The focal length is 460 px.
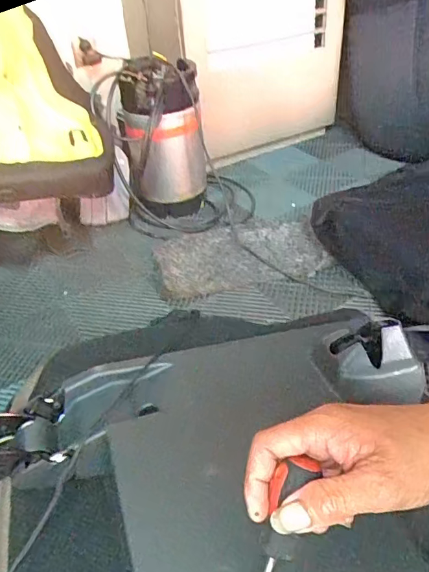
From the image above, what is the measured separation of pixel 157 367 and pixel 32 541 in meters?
0.187

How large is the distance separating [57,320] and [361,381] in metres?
0.704

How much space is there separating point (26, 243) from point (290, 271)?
633mm

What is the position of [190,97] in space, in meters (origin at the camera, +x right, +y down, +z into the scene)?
(-0.060, -0.465, 1.128)

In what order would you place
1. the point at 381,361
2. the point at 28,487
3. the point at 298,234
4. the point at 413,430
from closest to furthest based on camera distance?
the point at 413,430 → the point at 28,487 → the point at 381,361 → the point at 298,234

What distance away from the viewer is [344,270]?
3.482 ft

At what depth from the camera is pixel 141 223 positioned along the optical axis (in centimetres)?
129.6

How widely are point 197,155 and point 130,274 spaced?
39.5 centimetres

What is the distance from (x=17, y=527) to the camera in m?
0.397

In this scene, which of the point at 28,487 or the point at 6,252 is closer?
the point at 28,487

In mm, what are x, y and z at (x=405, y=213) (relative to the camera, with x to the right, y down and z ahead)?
(451, -172, 1075)

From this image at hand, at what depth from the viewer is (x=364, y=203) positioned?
1.094 m

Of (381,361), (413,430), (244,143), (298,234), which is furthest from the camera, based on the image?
(244,143)

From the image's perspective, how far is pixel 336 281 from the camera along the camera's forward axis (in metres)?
1.043

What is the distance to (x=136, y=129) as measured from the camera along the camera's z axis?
1159mm

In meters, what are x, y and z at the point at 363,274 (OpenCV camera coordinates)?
(0.343, -0.026, 1.054)

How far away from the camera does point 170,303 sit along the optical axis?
104.9 cm

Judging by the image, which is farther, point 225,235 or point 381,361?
point 225,235

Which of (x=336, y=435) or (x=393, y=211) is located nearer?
(x=336, y=435)

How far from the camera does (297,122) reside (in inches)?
84.58

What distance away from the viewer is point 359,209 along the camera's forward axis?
110.1 cm

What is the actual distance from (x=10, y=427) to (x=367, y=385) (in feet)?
1.186

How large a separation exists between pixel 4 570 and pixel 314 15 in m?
1.664
